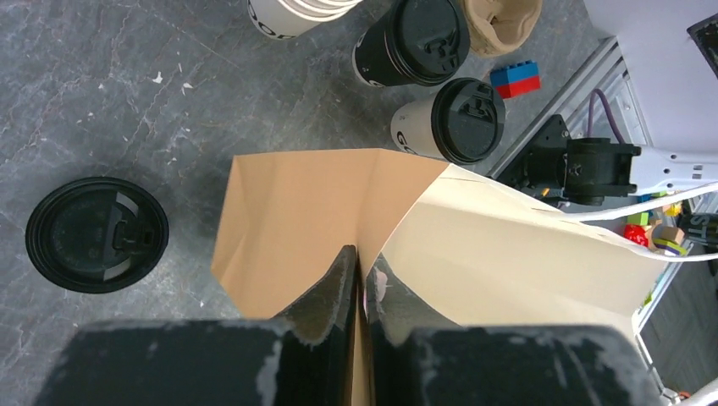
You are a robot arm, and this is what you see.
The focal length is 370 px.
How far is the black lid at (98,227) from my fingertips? Approx. 26.0 centimeters.
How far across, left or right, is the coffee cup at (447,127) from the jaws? 8.4 centimeters to the right.
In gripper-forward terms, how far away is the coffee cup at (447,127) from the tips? Approx. 20.3 centimeters.
